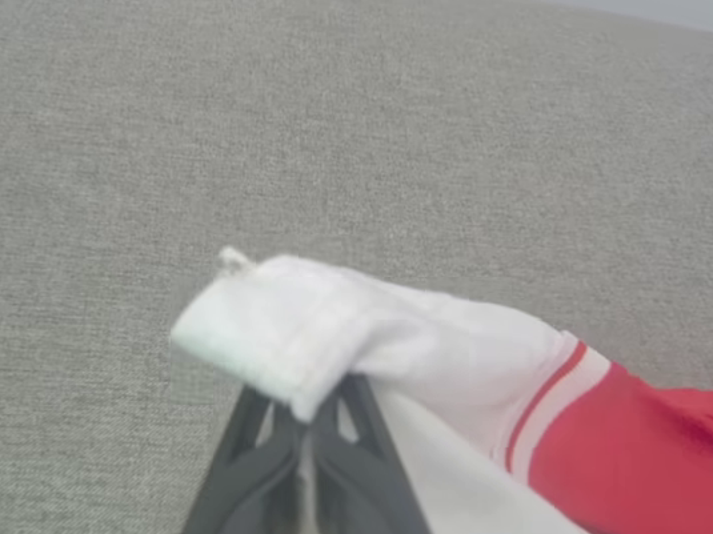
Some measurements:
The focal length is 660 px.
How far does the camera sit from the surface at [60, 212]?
23.6 cm.
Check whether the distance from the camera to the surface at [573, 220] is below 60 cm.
Yes.
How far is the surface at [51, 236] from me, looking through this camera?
22.8 cm.
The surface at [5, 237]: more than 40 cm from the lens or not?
No.
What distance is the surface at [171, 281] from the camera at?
22.4 cm.
